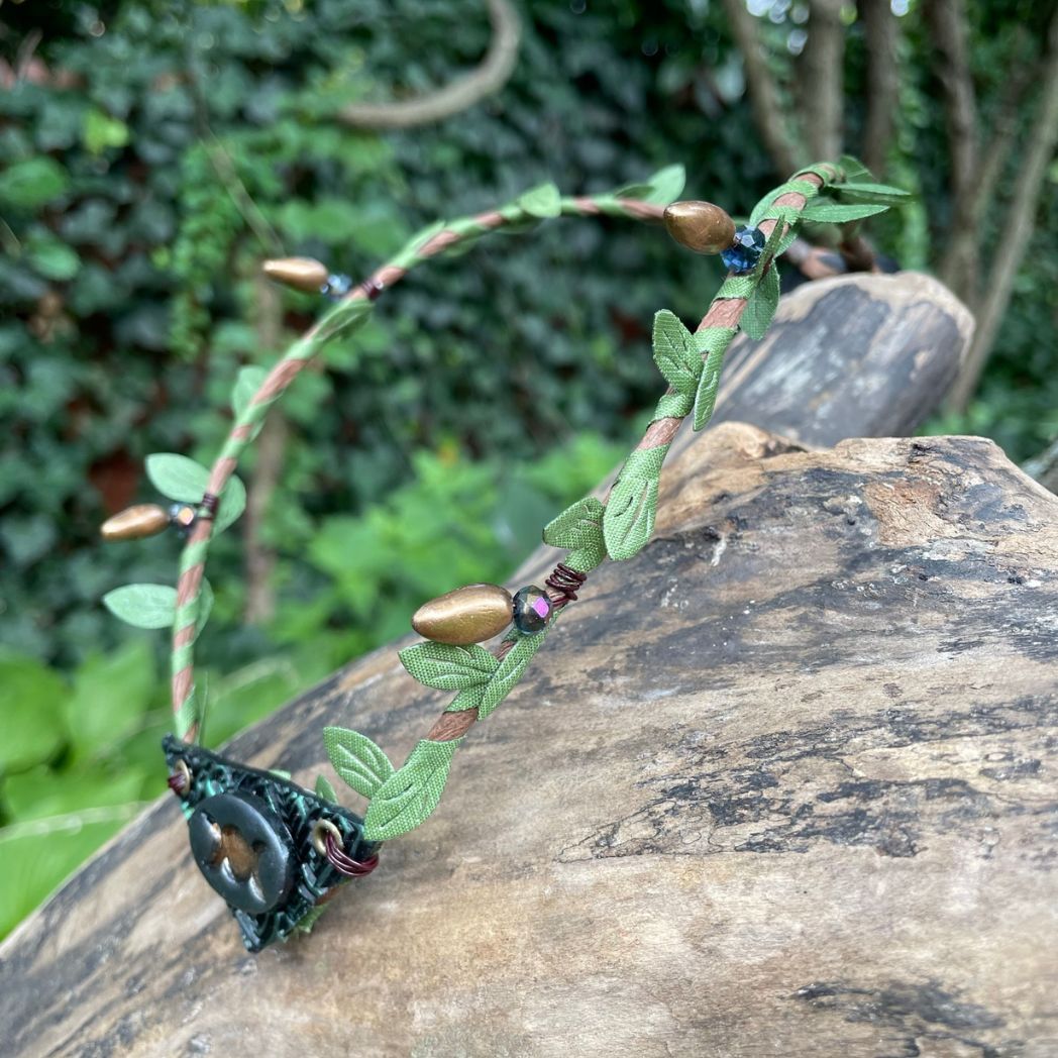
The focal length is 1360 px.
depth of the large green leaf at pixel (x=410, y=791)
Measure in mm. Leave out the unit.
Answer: 218
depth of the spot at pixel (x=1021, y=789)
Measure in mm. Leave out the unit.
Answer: 201
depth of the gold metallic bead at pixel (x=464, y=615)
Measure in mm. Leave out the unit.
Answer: 215
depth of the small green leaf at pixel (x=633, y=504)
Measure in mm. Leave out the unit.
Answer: 218
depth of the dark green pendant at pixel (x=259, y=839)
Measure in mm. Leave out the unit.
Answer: 233
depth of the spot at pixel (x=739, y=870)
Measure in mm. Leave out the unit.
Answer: 210
